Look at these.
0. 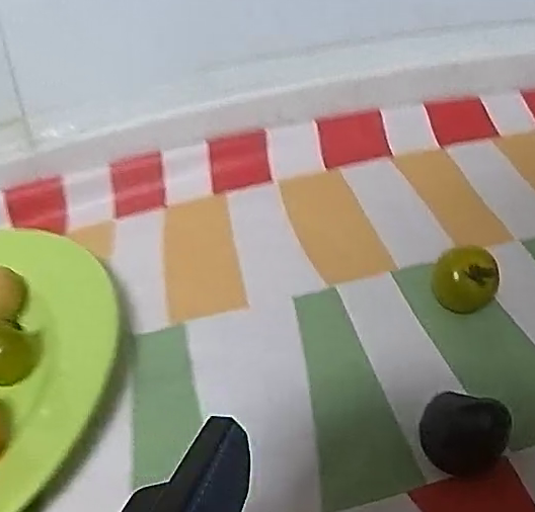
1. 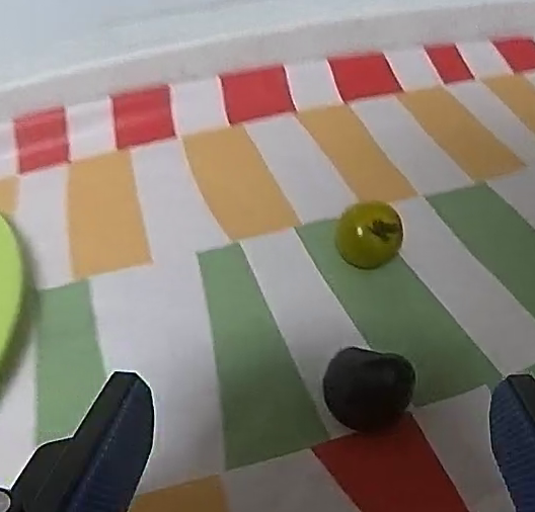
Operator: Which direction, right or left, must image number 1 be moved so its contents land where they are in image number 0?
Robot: right
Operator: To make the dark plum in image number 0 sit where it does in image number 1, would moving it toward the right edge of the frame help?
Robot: no
